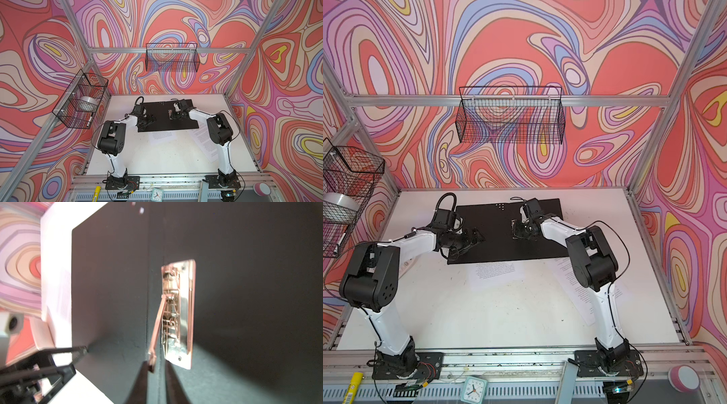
Projected onto the approach axis, the distance from the fingertips to the raised clip lever seen at 158,324 comes to 3.9 cm.
For the fingers to point right at the raised clip lever seen at 158,324, the wrist-cam view says move up.
With respect to the gripper tips, the lateral displacement of the raised clip lever seen at 158,324 is 0.5 cm to the right.
